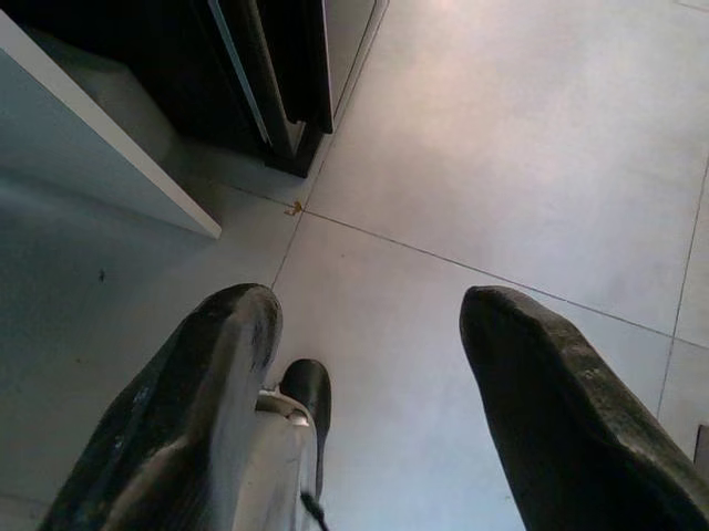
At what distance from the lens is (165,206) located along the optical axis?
57.9 cm

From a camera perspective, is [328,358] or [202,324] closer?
[202,324]

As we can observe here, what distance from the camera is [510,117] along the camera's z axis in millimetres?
715

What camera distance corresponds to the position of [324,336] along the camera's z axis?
25.91 inches

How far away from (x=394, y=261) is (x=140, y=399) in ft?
2.038

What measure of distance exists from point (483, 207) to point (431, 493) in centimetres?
42.2

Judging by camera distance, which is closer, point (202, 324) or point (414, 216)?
point (202, 324)

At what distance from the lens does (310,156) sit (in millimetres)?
663

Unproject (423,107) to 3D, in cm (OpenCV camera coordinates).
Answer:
(11.6, -25.2, 72.3)

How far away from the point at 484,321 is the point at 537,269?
63.1cm

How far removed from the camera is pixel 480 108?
71.9 centimetres

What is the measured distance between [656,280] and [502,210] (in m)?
0.249

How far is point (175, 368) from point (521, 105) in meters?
0.768

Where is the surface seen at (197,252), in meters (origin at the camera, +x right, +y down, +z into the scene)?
(-0.240, -0.015, 0.693)

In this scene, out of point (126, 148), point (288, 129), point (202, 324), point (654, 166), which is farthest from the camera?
point (654, 166)

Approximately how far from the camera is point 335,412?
63.5 centimetres

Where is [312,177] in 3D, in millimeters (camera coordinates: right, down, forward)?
(-62, -134, 704)

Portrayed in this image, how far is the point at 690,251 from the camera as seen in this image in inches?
26.28

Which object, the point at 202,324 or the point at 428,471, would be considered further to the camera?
the point at 428,471

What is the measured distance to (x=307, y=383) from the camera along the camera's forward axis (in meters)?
0.608

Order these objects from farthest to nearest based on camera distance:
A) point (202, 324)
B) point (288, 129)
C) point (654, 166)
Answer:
point (654, 166) → point (288, 129) → point (202, 324)

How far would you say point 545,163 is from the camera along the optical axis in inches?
27.54

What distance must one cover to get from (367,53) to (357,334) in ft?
1.521
